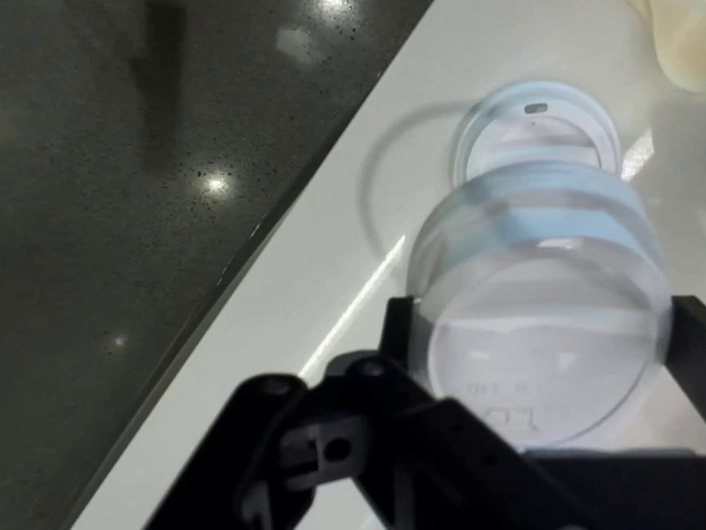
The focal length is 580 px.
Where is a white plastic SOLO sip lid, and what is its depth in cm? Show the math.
Location: (540, 120)
Edge pixels: (457, 136), (614, 124)
Apparent span = √((614 − 457)² + (136 − 124)²) = 157 px
Actual span ≈ 7.8 cm
Depth = focal length × actual span ÷ apparent span = 580 × 7.8 ÷ 157 = 28.8 cm
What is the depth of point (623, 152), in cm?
30.4
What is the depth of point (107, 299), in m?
1.33
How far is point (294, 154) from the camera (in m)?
1.19
